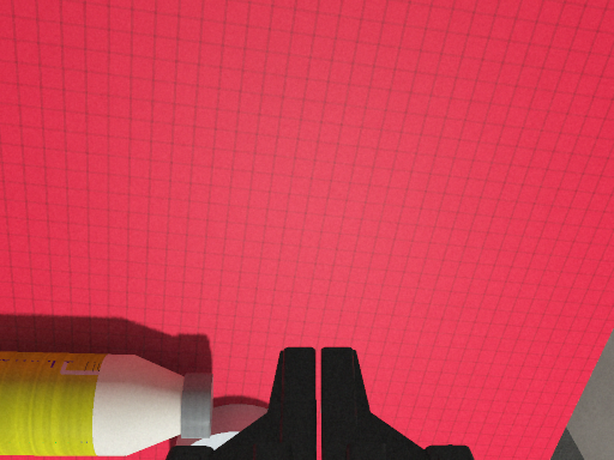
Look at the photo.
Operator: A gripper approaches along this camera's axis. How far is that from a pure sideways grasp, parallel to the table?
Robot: 61 degrees
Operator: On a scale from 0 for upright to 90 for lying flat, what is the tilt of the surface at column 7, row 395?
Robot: 39 degrees
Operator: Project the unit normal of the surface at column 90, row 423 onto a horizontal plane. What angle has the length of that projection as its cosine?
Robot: 66 degrees
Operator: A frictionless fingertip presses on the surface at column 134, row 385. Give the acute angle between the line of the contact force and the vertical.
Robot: 70 degrees
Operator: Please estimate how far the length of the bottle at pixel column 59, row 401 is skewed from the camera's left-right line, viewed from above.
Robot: 5 degrees
